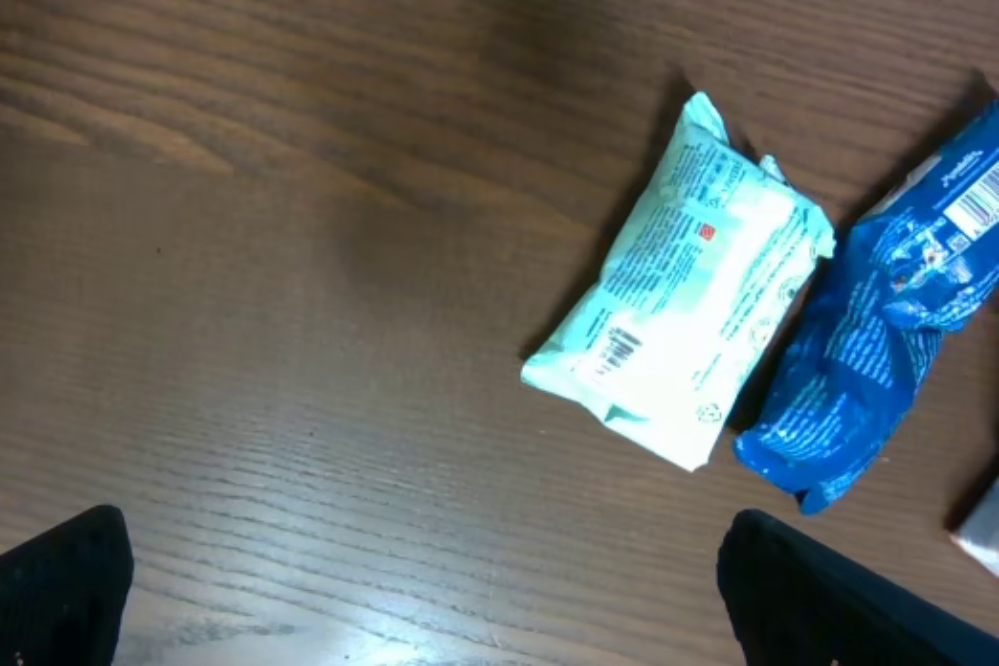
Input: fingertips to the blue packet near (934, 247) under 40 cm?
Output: yes
